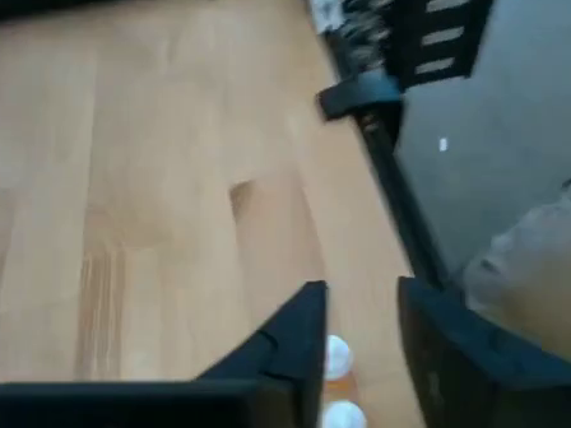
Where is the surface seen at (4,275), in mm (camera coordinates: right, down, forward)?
(-170, 38, 264)

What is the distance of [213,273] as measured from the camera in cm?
24.4

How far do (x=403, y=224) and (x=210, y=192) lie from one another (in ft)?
0.413

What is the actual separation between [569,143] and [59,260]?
1.358 metres

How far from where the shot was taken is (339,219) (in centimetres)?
25.2

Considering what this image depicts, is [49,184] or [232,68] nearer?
[49,184]

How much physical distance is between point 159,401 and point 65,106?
1.198ft

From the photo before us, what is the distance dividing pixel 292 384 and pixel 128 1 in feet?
1.515

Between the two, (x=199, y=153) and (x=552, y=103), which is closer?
(x=199, y=153)

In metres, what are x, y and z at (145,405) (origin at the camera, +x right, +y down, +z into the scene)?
(-0.012, 0.016, 0.036)

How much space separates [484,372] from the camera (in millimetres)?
58

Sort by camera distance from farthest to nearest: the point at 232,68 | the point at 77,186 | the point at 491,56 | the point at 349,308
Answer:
the point at 491,56, the point at 232,68, the point at 77,186, the point at 349,308

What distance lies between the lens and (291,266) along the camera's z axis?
23.9 centimetres

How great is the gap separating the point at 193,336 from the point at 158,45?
0.892ft

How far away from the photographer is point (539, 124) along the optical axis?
122.0 cm

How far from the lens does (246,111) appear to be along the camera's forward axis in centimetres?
31.5

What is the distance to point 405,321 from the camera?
9.4cm

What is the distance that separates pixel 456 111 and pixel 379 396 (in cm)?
128.3

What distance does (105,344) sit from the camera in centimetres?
23.0

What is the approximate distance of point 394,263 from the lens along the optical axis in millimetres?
232

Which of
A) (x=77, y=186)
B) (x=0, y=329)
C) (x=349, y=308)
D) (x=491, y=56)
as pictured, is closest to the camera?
(x=349, y=308)

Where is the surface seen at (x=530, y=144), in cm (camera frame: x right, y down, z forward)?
(73.9, -21.0, 118.1)

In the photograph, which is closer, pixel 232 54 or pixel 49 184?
pixel 49 184
